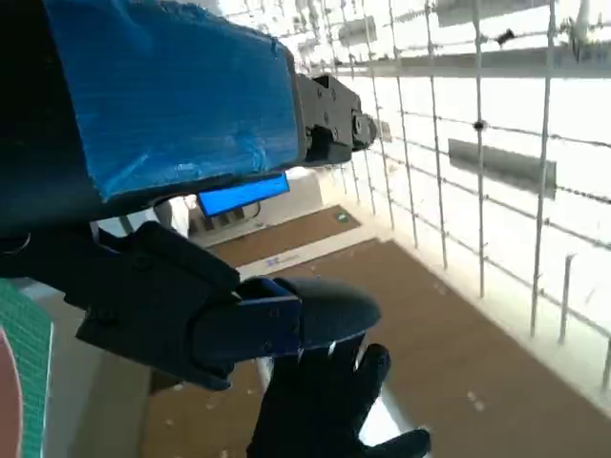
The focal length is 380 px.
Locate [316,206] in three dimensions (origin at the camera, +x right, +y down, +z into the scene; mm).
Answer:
(177, -364, 5486)

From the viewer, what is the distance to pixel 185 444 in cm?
227.4

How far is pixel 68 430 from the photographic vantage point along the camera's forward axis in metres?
1.737

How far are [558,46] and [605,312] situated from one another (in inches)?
68.50

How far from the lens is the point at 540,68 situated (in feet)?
7.466

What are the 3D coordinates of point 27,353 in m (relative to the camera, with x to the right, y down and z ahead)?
(-0.333, 0.147, 0.445)

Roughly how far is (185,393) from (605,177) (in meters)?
3.043

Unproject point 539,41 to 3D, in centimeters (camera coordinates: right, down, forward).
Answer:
(142.8, -115.3, 224.7)

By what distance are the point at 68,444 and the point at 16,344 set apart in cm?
170.3

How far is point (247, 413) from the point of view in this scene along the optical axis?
2399mm

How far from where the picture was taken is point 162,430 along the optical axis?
2392 mm

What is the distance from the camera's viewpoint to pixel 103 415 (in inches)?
81.74

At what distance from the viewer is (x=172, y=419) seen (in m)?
2.460

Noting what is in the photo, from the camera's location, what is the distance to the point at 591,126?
2.165m

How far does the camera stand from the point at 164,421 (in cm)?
245.7
